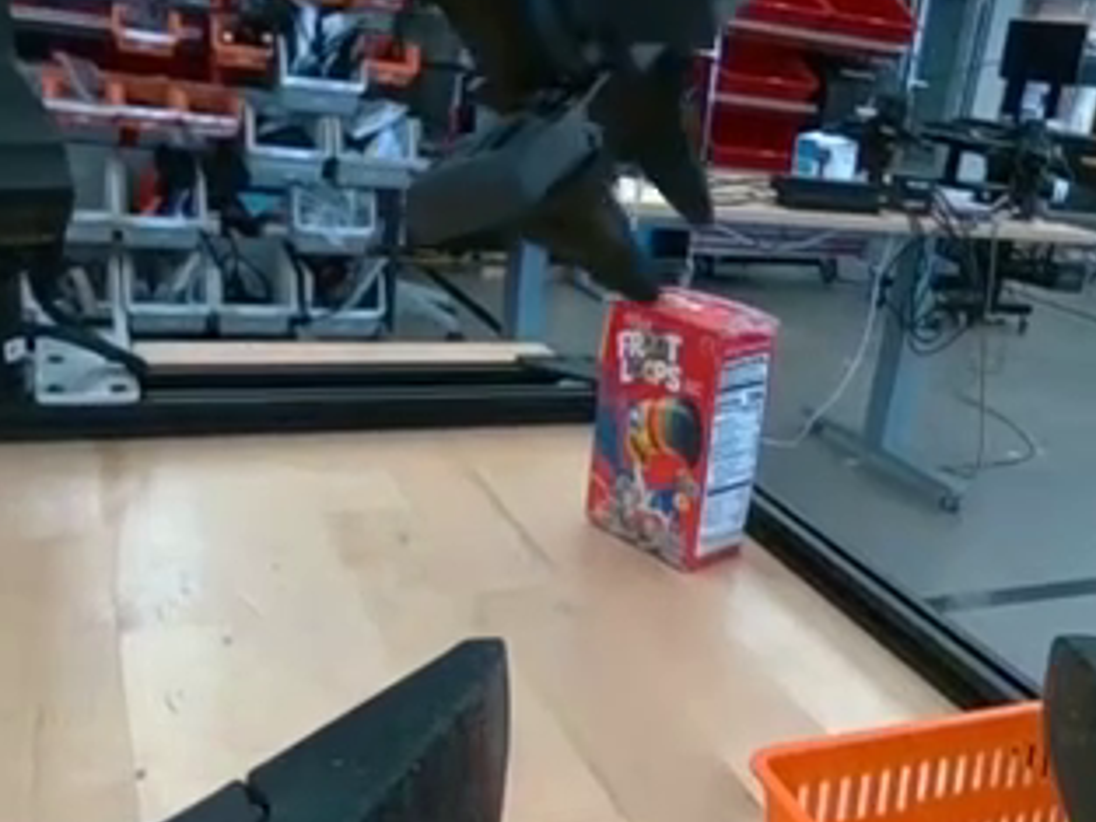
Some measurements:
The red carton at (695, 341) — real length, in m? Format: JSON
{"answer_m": 0.125}

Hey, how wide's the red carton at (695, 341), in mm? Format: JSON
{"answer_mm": 81}

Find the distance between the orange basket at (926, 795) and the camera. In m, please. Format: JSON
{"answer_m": 0.334}

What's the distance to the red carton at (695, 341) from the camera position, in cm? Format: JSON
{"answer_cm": 50.8}

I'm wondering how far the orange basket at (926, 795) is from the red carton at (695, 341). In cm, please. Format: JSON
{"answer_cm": 24.3}

